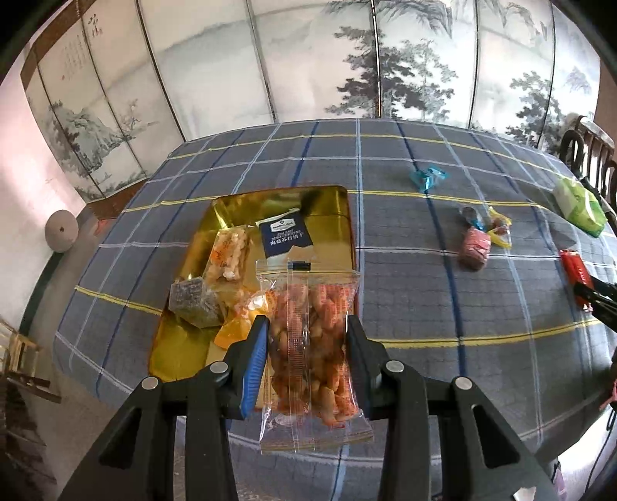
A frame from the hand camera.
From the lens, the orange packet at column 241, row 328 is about 19.3 centimeters away.
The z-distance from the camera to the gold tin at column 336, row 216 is 29.4 centimeters.
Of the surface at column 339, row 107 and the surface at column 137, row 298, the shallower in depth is the surface at column 137, row 298.
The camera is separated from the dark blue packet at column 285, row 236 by 27.1 centimeters.
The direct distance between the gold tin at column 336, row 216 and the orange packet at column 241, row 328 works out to 17.8 centimeters.
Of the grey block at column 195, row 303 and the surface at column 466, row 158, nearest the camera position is the grey block at column 195, row 303.
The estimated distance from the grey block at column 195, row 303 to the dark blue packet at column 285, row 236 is 12.9 centimeters.
